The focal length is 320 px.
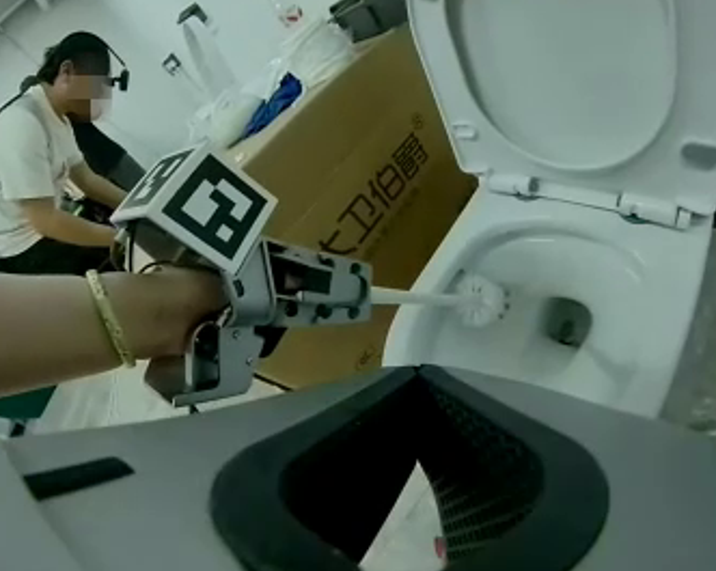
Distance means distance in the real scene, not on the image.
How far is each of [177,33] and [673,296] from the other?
2.550 meters

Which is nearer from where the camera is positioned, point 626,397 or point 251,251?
point 251,251

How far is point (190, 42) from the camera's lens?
0.935 meters

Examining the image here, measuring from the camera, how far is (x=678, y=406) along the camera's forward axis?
0.456 meters

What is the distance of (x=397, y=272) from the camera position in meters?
0.718

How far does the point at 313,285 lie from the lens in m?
0.263

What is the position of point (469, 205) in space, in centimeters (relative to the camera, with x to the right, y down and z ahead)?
(18.2, -12.9, 50.6)

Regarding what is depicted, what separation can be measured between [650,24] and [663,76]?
0.048 metres

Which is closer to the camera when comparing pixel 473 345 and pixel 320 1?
pixel 473 345

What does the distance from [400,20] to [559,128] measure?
1.395 ft

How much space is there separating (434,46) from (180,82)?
3.122 metres

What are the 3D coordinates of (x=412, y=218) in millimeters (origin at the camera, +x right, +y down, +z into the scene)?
(117, -143, 690)

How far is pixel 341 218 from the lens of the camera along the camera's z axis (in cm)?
59.1

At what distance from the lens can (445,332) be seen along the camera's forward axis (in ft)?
1.641

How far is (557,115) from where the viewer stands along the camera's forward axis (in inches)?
11.34

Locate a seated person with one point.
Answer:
(50, 166)

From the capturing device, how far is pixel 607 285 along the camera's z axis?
405 mm

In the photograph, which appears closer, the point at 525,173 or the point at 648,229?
the point at 648,229
